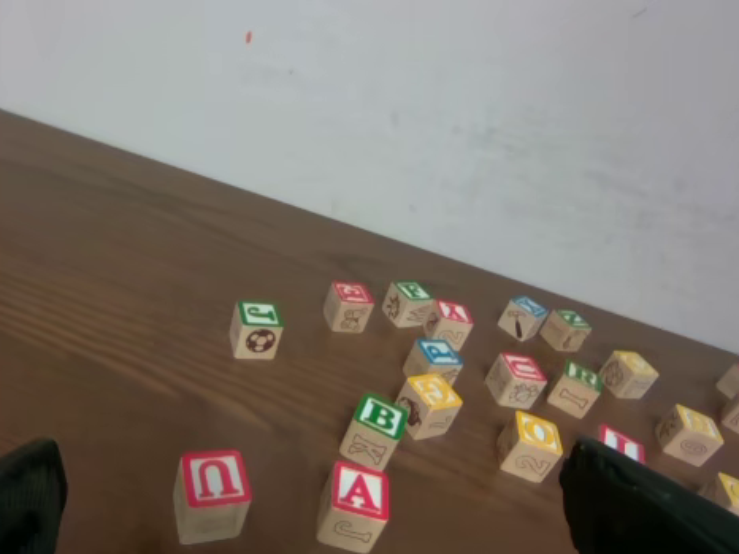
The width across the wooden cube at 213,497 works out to 38 mm.
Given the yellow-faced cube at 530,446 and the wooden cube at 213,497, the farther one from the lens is the yellow-faced cube.
